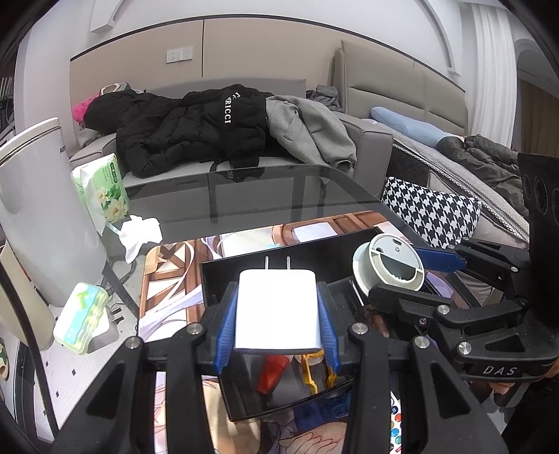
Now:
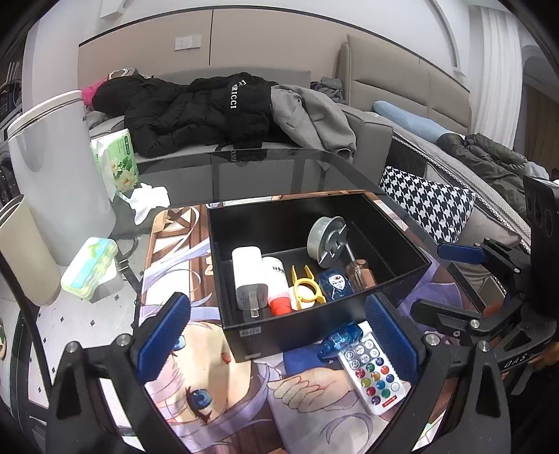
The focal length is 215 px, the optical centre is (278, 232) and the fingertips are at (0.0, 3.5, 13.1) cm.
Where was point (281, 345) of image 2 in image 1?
[291, 404]
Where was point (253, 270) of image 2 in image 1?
[255, 333]
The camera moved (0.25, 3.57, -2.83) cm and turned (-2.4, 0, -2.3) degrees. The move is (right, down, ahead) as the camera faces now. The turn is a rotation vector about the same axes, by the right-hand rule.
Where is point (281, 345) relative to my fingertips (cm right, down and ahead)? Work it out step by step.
Same point in image 1: (291, 404)
Lens distortion: too large to triangulate
Depth by eye ≈ 14.7 cm
Right of the camera ≈ 0.2 cm
Down from the camera ≈ 8.6 cm
Offset = (right, down, depth) - fingertips = (0.2, 8.6, 14.7) - (0.0, 3.5, 13.1) = (0.2, 5.1, 1.6) cm
Between the fingers? no
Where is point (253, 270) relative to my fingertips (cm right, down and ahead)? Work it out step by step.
Same point in image 1: (255, 333)
Lens distortion: too large to triangulate
Depth by eye ≈ 17.6 cm
Right of the camera = (x - centre x) × depth / focal length = (253 - 278) × 17.6 / 215 = -2.0 cm
Down from the camera = (y - centre y) × depth / focal length = (270 - 232) × 17.6 / 215 = 3.1 cm
Offset = (right, down, depth) - fingertips = (-2.0, 3.1, 17.6) - (0.0, 3.5, 13.1) = (-2.0, -0.4, 4.5) cm
Between the fingers? no
